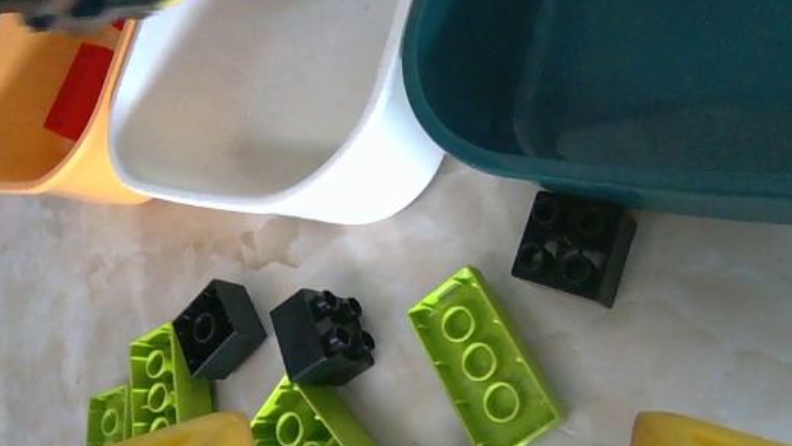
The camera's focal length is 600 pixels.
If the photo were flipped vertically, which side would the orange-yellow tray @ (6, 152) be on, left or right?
left
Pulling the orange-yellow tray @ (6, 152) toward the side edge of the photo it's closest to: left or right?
left
